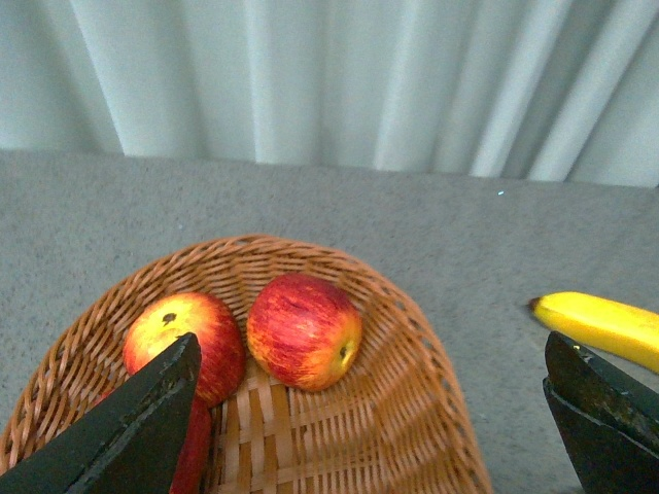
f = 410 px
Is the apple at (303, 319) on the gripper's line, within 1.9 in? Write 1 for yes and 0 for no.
0

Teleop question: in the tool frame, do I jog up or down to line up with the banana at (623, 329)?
In the end effector's frame, pointing straight at the banana at (623, 329) requires the gripper to move down.

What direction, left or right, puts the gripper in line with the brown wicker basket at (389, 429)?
Compared with the jaws, the brown wicker basket at (389, 429) is off to the right.

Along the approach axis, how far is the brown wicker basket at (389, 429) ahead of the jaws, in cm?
The forward offset of the brown wicker basket at (389, 429) from the gripper's fingertips along the tool axis is 8.9 cm.

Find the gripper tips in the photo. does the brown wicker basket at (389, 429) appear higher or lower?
The brown wicker basket at (389, 429) is lower in the photo.

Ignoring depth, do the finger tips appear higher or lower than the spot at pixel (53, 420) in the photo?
In the photo, the finger tips appear higher than the spot at pixel (53, 420).

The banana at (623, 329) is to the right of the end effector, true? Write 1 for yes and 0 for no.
1

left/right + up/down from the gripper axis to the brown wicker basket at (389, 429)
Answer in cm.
In gripper coordinates, pointing the fingers straight at the brown wicker basket at (389, 429) calls for a shift of 2.9 cm right and 15.4 cm down.

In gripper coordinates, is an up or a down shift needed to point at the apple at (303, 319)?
In the gripper's frame, the vertical direction toward the apple at (303, 319) is down.

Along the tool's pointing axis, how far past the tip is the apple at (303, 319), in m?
Counting only the direction the gripper points, the apple at (303, 319) is ahead of the jaw tips by 0.114 m.

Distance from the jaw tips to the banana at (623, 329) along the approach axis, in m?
The forward distance from the fingertips along the gripper's axis to the banana at (623, 329) is 0.163 m.

